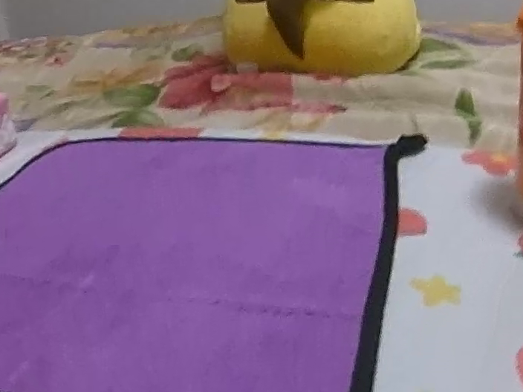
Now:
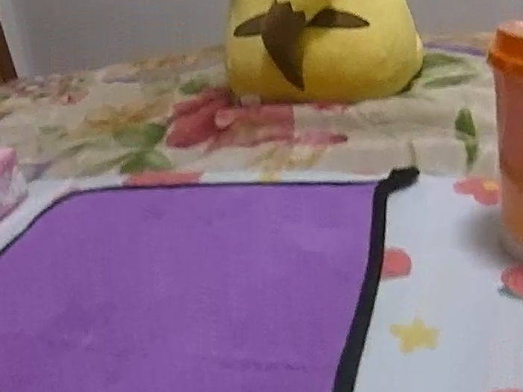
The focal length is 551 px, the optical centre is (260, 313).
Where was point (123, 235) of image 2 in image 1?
[122, 183]
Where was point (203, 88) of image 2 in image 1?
[196, 56]
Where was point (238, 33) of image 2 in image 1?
[241, 0]
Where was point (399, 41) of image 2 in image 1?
[401, 20]
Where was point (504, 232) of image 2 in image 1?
[517, 200]
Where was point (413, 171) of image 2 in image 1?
[421, 139]
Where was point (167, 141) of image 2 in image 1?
[160, 102]
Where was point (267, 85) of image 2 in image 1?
[266, 53]
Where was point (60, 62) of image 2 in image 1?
[42, 32]
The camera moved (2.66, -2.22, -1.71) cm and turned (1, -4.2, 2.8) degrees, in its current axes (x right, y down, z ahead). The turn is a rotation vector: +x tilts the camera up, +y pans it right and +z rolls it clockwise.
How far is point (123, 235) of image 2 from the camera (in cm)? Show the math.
In image 1: (122, 183)
Lens distortion: too large to triangulate
Estimated depth ≈ 38.8 cm
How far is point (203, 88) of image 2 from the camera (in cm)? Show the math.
In image 1: (196, 56)
Lens distortion: too large to triangulate
Estimated depth ≈ 74.3 cm
